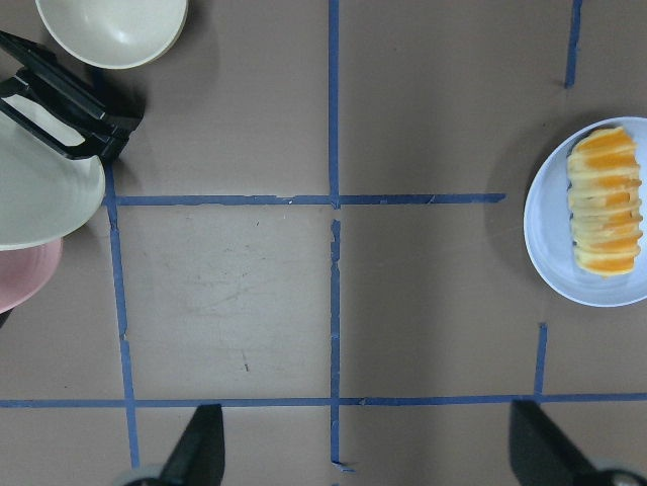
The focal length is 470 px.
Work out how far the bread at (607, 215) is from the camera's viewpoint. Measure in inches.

About 18.4 inches.

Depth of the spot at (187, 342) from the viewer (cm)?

About 54.0 centimetres from the camera.

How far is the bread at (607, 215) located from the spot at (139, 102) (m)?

Straight line: 0.488 metres.

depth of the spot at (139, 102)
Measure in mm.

The depth is 484 millimetres.

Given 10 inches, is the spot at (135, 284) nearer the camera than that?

No.

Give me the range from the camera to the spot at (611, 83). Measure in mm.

About 486 millimetres.

